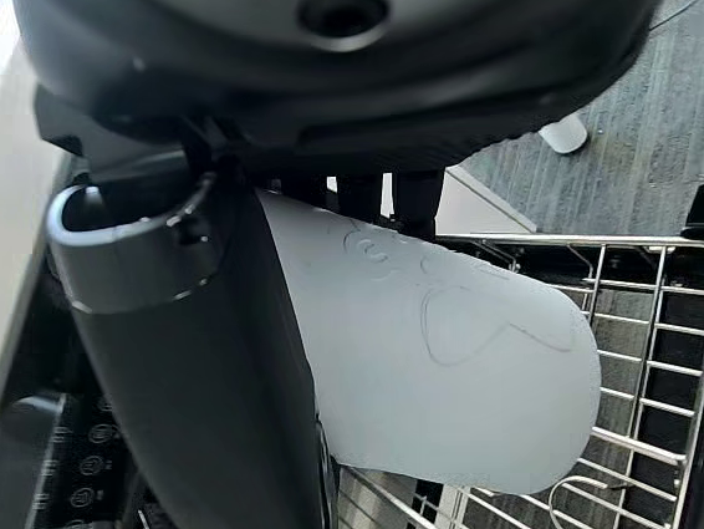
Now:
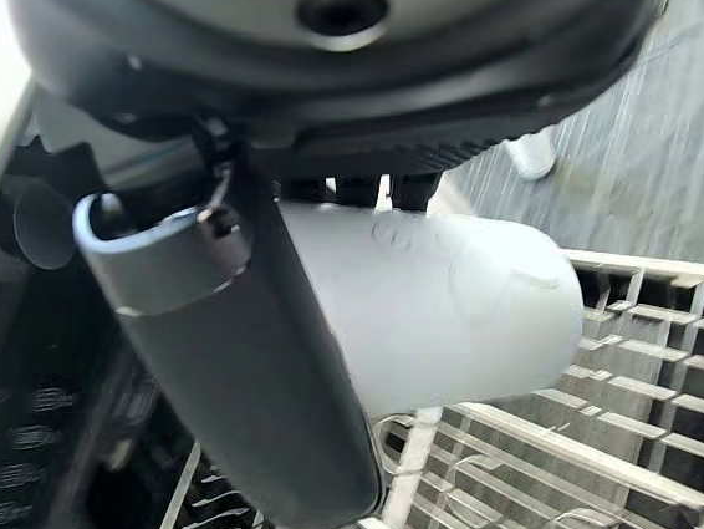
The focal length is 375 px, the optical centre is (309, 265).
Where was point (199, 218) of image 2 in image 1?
moved
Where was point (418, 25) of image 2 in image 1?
on the gripper
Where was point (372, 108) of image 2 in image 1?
on the gripper
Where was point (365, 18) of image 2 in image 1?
on the gripper
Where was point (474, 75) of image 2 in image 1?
on the gripper
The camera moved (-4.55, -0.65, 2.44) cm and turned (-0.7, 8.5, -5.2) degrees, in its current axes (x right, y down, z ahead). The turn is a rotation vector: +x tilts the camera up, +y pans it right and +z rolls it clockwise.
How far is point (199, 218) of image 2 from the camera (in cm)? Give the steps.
In image 1: it moved, so can't triangulate
Estimated depth ≈ 5.3 cm
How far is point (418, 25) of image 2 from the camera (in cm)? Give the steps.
In image 1: it moves with the camera, so can't triangulate
Estimated depth ≈ 4.2 cm
